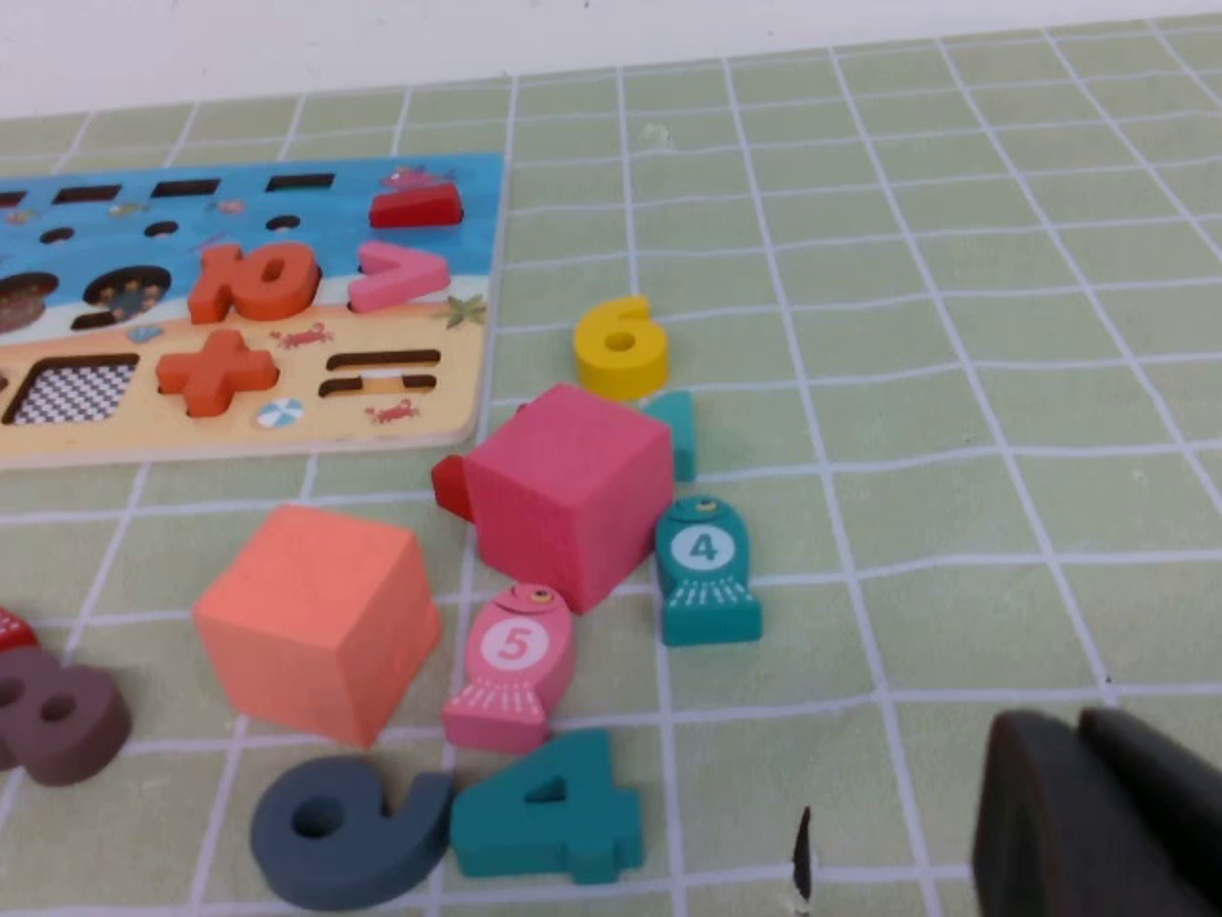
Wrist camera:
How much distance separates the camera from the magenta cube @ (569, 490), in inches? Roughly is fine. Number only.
10
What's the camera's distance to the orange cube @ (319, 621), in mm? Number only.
243
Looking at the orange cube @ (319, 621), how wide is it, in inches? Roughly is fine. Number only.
2
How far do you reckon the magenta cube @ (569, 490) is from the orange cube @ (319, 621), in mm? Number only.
63
